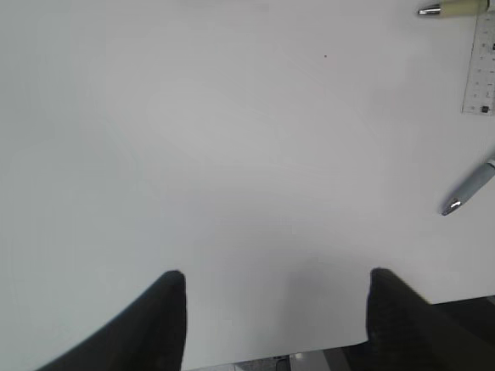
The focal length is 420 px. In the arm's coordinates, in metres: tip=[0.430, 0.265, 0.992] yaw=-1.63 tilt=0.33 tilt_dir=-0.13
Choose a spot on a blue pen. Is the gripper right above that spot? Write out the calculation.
Blue pen: pixel (489, 169)
Spot straight below the gripper: (265, 218)
Error right in the image ≈ 0.182 m
Error up in the image ≈ 0.044 m
Image right, in the arm's axes = (cos(yaw), sin(yaw)) = (cos(-1.63), sin(-1.63)) = (-0.059, -0.998)
Image up, in the arm's axes = (-sin(yaw), cos(yaw)) = (0.998, -0.059)
Move = error right × image right + error up × image up = 0.182 × (-0.059, -0.998) + 0.044 × (0.998, -0.059) = (0.033, -0.184) m
New position = tip + move = (0.430, 0.265) + (0.033, -0.184) = (0.463, 0.081) m
Distance to move = √(0.033² + (-0.184)²) = 0.187 m
Lined up (within 0.02 m)? 0.187 ≥ 0.02, so no
